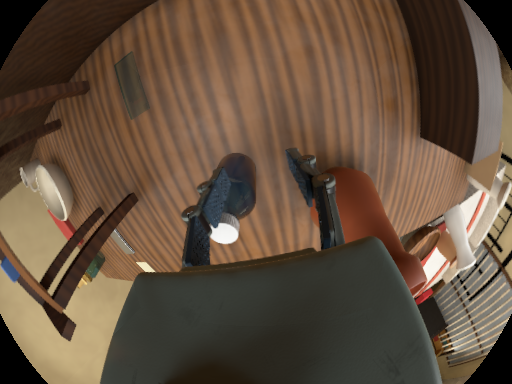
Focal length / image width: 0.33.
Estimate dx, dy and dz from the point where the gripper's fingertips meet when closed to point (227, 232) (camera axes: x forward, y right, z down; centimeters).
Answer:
(0.2, -3.0, 5.8)

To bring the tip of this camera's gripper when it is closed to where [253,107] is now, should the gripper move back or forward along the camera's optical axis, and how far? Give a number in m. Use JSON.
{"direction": "forward", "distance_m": 0.082}

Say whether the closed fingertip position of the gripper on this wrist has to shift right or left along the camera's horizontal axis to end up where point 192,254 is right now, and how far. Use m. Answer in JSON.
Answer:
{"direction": "left", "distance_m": 0.036}

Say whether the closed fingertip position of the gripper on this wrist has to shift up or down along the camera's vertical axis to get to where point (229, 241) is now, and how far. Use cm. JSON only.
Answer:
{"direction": "down", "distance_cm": 7.0}

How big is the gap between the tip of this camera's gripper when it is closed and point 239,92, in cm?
16.0

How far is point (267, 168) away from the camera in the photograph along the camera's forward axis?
12.12 inches

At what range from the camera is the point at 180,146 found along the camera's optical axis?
0.929ft

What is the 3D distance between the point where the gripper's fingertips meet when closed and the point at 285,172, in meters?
0.153

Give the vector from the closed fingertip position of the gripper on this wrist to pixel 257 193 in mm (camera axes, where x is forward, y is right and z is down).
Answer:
(165, 2, 20)

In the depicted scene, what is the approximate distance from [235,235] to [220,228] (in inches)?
0.69

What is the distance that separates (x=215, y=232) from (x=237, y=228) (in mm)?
24

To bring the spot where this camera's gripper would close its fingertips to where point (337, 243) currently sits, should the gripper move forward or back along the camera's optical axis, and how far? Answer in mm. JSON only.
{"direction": "back", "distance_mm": 99}

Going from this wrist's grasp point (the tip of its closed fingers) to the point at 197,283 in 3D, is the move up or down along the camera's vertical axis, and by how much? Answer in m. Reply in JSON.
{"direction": "down", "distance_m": 0.045}

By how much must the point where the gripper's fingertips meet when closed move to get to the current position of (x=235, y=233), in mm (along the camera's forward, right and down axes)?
(2, -22, 60)

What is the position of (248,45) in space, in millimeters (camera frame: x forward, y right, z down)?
(197, -12, -228)

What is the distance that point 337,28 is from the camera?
16.9 cm

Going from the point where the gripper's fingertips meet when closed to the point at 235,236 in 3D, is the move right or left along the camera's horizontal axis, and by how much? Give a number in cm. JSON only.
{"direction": "left", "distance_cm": 2.3}

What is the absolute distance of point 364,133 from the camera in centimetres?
26.7

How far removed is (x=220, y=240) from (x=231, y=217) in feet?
0.096

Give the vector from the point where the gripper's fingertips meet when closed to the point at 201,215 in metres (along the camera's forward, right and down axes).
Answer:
(-0.047, -0.042, 0.034)
